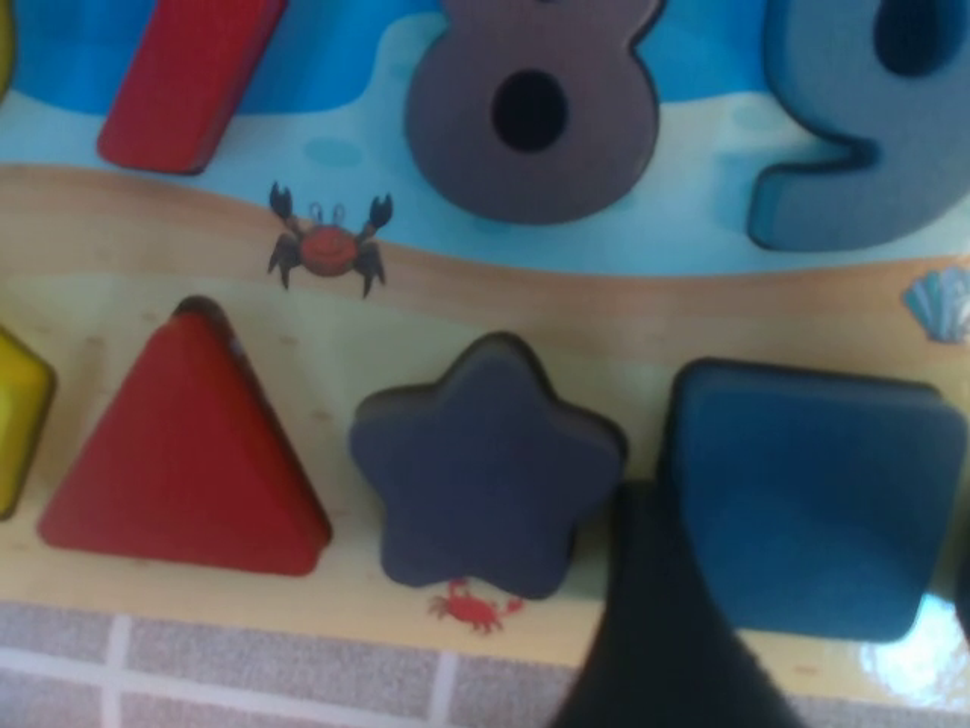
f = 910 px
[request] Direction check: does moving the star to the red triangle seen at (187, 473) mean going left or right in the image?
[a] left
[b] right
[reply] a
[request] Does the width of the star exceed 2 centimeters?
[a] Yes
[b] No
[reply] a
